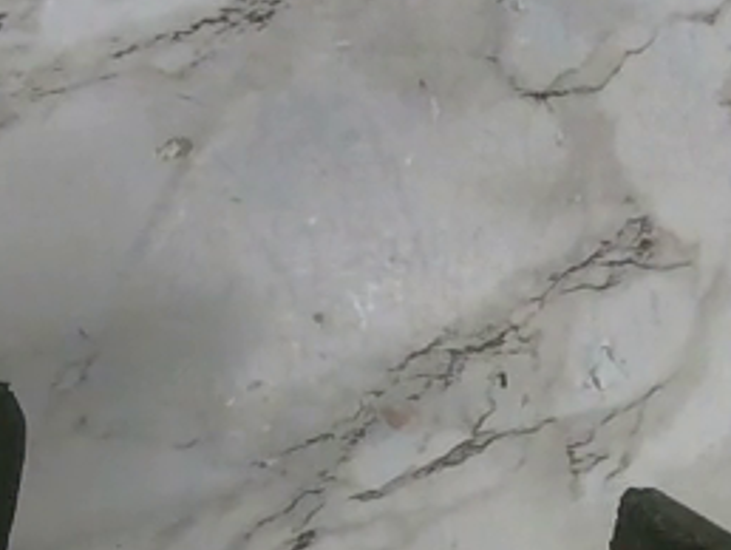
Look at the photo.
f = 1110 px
Which one's nearer, the point at 4,477 or the point at 616,157?
Checking the point at 4,477 against the point at 616,157, the one with less depth is the point at 4,477.
If I drew a straight line from the point at 522,60 to the point at 352,284, how long would it be in mm?
The vector from the point at 522,60 to the point at 352,284 has a length of 56 millimetres.
What is the true 3D distance from the point at 451,398 to the point at 4,477 in mm?
Measured point to point, the point at 451,398 and the point at 4,477 are 98 millimetres apart.
Which sits in front relative to the camera, the point at 196,58 or the point at 655,392?
Of the point at 196,58 and the point at 655,392, the camera is closer to the point at 196,58.
What's the z-distance of the point at 451,398 from the camera in mm?
The range from the camera to the point at 451,398 is 226 millimetres.
distance from camera to the point at 522,60 in mm?
Relative to the camera, the point at 522,60 sits at a depth of 223 millimetres.
What's the distance from my viewpoint to the point at 352,284 in mm?
From the lens, the point at 352,284 is about 214 millimetres away.
Measure the point at 616,157 to the point at 196,58, straight line. Report lengths in mm.
A straight line from the point at 616,157 to the point at 196,58 would be 91 millimetres long.
